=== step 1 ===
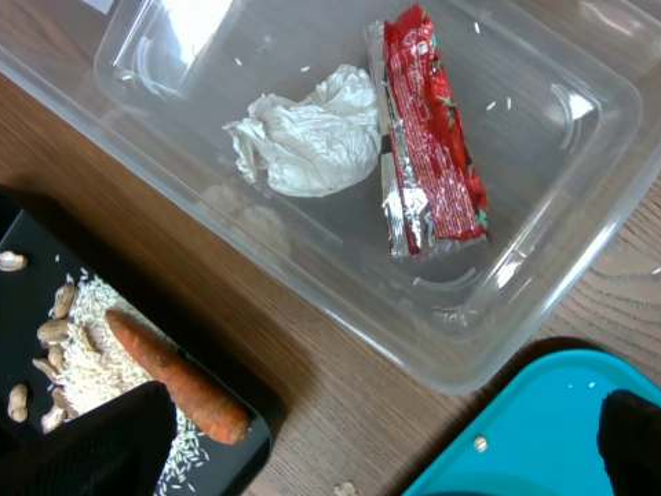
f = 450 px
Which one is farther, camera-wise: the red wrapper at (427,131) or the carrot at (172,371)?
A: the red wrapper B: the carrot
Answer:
B
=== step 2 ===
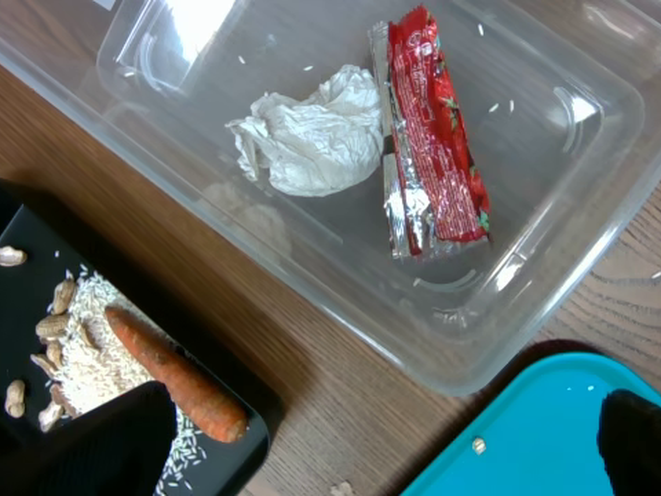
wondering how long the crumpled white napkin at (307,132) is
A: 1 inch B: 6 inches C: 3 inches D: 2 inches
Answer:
C
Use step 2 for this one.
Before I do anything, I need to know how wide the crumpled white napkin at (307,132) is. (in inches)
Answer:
2 inches
